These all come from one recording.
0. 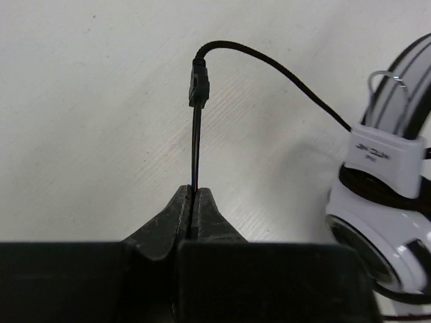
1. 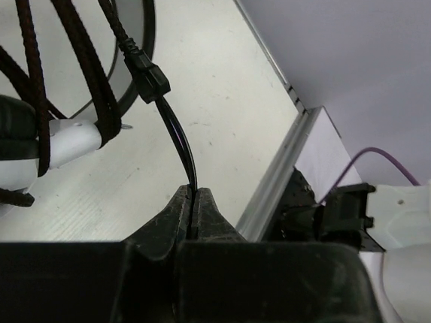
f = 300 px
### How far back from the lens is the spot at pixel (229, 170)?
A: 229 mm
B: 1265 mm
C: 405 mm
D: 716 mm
C

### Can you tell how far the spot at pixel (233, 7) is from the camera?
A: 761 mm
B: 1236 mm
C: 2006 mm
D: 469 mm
D

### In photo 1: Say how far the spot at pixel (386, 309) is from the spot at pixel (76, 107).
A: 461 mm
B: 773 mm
B

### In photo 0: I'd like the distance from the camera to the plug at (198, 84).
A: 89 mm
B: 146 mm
B

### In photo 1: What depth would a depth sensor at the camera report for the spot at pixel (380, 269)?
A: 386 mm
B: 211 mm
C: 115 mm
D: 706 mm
D

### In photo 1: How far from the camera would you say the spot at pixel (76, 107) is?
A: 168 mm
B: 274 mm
B

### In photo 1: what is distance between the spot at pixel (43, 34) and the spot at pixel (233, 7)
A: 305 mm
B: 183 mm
A

